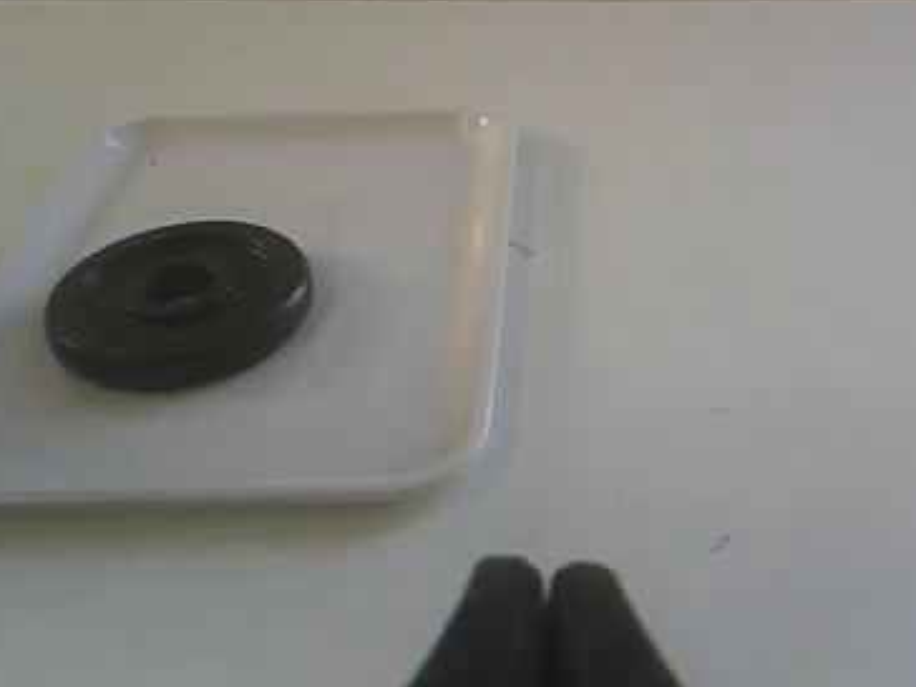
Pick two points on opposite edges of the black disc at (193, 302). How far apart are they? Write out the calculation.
Real span ≈ 8.8 cm
Edges: (47, 332), (311, 279)
Apparent span = √((311 - 47)² + (332 - 279)²) = 269 px
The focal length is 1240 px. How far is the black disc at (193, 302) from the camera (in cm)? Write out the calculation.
Depth = focal length · real span / apparent span = 1240 · 8.8 / 269 = 40.6 cm
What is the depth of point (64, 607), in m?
0.334
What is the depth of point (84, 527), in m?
0.360
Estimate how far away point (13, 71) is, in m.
0.651
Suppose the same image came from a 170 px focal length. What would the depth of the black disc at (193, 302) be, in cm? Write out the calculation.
Depth = focal length · real span / apparent span = 170 · 8.8 / 269 = 5.6 cm
